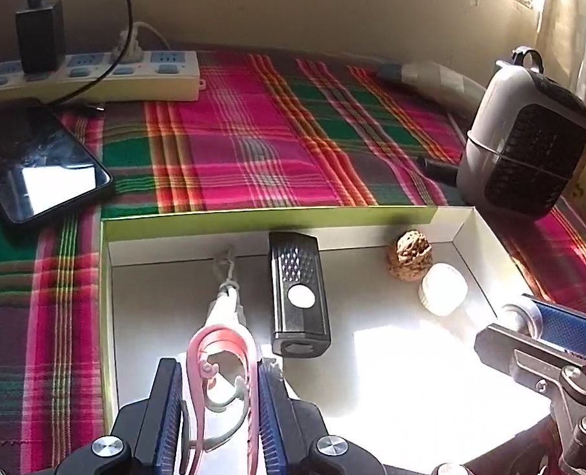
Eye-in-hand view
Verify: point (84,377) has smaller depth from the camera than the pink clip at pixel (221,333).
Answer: No
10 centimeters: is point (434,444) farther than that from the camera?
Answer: Yes
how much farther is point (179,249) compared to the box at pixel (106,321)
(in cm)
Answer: 5
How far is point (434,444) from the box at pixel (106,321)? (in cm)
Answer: 17
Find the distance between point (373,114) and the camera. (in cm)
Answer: 42
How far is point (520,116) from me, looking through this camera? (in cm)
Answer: 26
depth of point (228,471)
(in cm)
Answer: 14
